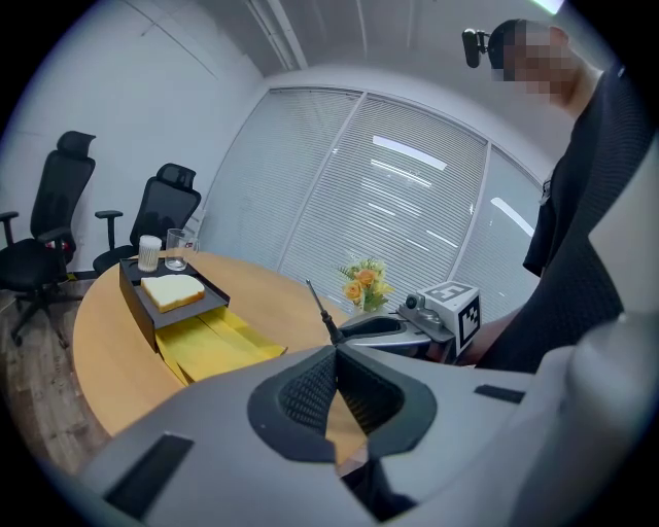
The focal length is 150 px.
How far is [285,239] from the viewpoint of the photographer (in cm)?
109.4

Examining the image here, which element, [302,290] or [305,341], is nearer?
[305,341]

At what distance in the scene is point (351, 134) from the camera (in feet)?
3.11

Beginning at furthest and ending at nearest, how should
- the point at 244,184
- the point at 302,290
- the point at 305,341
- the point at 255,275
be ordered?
the point at 244,184 → the point at 302,290 → the point at 255,275 → the point at 305,341

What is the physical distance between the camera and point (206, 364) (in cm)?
22.1

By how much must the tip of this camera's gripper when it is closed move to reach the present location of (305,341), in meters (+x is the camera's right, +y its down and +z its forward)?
(-0.090, 0.191, 0.355)

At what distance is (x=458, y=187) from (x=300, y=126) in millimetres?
1314

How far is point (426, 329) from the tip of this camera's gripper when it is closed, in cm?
12.1

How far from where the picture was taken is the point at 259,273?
0.83 m

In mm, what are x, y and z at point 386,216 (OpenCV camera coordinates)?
(356, -310, 937)

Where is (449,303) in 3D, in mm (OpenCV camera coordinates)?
(143, 46, 158)

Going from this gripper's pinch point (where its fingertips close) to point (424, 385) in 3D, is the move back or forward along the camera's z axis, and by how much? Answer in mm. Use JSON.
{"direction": "back", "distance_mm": 64}

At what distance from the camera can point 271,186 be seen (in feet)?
3.63

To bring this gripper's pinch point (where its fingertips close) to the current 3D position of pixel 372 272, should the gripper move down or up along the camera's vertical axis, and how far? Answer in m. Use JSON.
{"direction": "up", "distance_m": 0.039}

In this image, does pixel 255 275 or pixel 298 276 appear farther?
pixel 298 276

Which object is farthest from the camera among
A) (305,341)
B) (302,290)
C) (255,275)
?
(302,290)

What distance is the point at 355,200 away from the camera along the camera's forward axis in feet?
3.19

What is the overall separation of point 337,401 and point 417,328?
0.916 ft

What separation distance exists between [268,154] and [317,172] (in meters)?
0.52

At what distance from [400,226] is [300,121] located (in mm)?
1208

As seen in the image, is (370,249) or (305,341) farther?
(370,249)

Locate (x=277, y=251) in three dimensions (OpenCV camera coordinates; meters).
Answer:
(-0.395, -0.100, 1.115)

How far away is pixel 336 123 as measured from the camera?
96.8cm

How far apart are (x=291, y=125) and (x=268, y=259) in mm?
1182

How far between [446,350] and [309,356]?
0.537 ft

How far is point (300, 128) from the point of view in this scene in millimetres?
1035

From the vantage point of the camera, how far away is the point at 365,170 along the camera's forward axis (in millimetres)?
949
